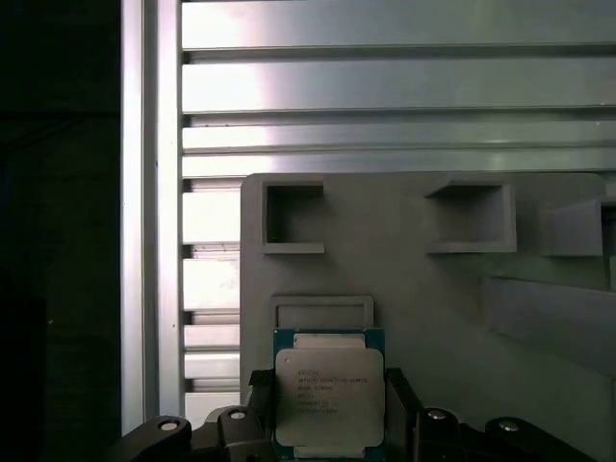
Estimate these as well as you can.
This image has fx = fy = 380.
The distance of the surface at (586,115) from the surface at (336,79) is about 15.7 cm.
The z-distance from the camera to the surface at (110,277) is 106.9 cm.
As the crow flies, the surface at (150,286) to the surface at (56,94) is 113.8 cm.
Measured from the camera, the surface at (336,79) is 23.5 cm away.
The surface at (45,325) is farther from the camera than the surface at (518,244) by 83.6 cm.
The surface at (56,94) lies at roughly 108.1 cm from the camera.
